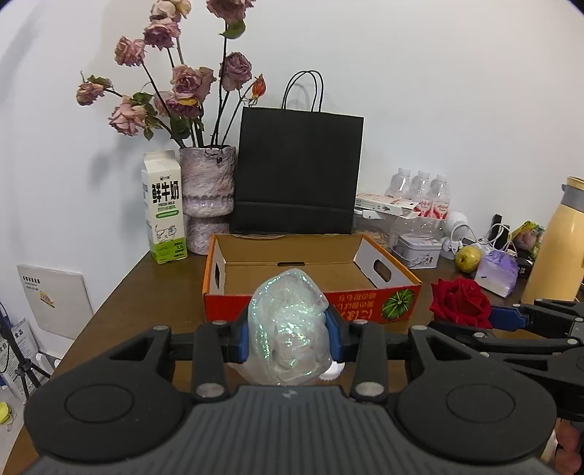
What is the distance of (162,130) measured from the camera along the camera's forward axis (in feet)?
1.94

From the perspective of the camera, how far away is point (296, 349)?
117 millimetres

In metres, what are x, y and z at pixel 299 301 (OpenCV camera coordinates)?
(0.004, 0.028, 0.129)

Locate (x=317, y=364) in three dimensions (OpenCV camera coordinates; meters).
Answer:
(0.012, 0.056, 0.118)

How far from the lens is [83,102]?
37.8 cm

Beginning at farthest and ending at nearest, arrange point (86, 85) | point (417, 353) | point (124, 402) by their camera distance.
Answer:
point (86, 85) → point (417, 353) → point (124, 402)

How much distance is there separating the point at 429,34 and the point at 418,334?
0.81 m

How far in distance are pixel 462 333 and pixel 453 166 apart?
68.3 cm

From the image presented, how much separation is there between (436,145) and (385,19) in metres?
0.38

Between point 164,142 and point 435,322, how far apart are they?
26.80 inches

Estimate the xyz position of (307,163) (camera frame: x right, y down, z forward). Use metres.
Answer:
(0.033, -0.165, 0.540)

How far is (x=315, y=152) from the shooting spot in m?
0.53

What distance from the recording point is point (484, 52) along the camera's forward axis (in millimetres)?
514

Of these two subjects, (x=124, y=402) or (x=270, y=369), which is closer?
(x=124, y=402)

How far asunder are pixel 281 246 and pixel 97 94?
0.52m

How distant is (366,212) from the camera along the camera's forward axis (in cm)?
57.7

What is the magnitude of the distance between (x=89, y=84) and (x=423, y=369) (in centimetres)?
63.3

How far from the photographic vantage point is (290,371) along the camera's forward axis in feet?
0.38

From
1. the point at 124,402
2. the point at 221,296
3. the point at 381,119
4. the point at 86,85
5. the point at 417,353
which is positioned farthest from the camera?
the point at 381,119

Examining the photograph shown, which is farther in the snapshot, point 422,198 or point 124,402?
point 422,198

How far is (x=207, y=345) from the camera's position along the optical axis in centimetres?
8.2

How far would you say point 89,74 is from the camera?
49.6 centimetres
